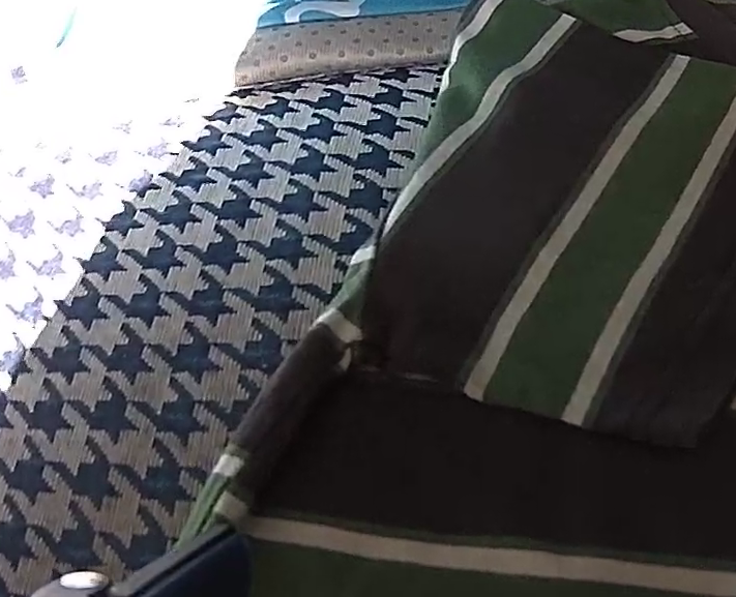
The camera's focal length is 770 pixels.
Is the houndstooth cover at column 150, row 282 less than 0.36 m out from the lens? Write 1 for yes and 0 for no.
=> 1
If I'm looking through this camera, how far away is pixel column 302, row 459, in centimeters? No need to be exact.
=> 21 cm
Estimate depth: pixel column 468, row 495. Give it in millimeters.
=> 191 mm
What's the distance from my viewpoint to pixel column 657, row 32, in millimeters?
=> 288 mm
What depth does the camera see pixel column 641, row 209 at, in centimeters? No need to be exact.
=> 24 cm
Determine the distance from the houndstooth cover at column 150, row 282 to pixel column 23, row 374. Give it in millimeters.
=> 57 mm
